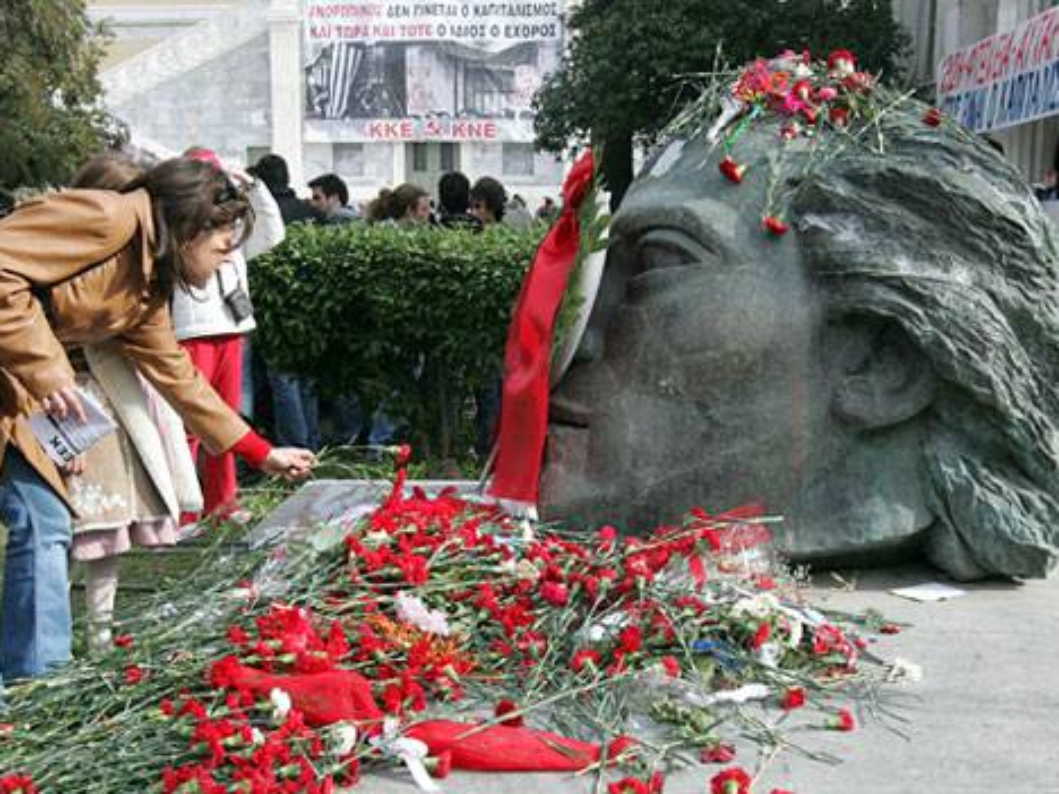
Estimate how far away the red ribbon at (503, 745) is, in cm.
282.4
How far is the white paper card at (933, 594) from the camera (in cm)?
386.0
